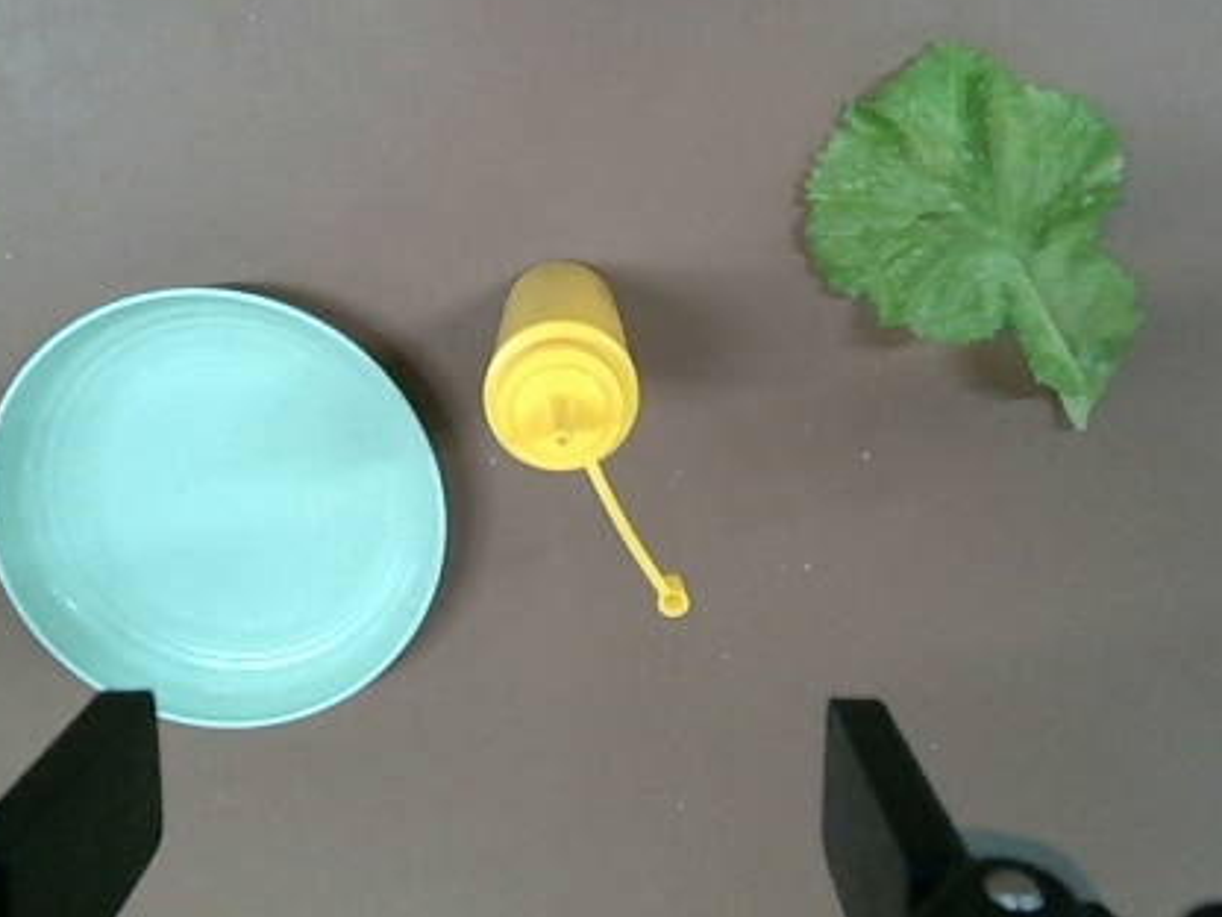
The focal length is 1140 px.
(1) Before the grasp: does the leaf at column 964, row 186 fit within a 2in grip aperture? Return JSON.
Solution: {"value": false}
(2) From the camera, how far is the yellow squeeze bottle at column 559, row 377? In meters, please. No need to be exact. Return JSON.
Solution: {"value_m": 0.34}
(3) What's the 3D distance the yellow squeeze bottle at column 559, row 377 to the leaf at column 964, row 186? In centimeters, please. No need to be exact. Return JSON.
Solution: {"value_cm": 22}
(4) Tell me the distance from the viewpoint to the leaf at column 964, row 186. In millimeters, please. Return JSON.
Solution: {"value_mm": 460}
